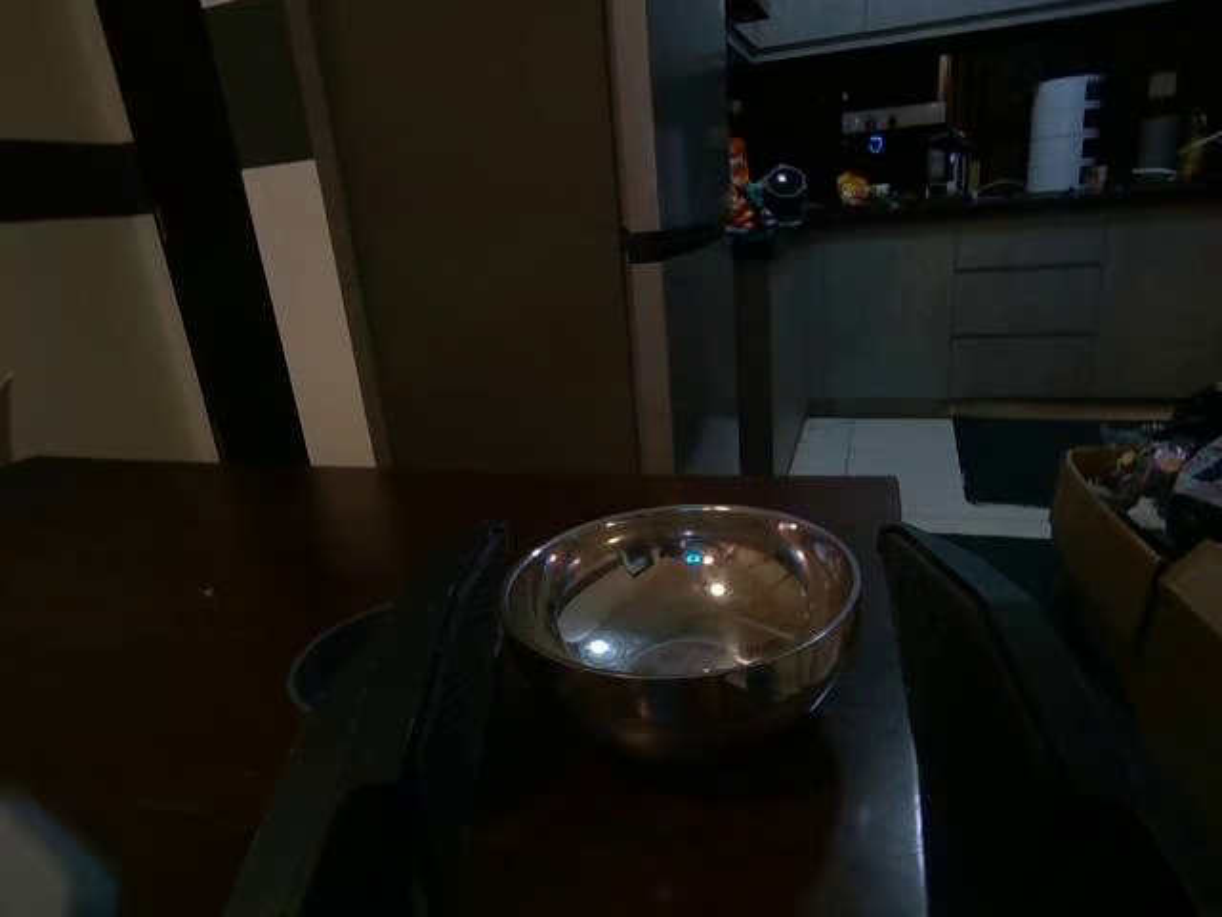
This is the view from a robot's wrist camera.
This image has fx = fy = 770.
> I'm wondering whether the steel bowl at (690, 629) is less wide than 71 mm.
No.
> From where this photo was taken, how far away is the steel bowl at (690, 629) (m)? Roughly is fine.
Around 0.39 m.
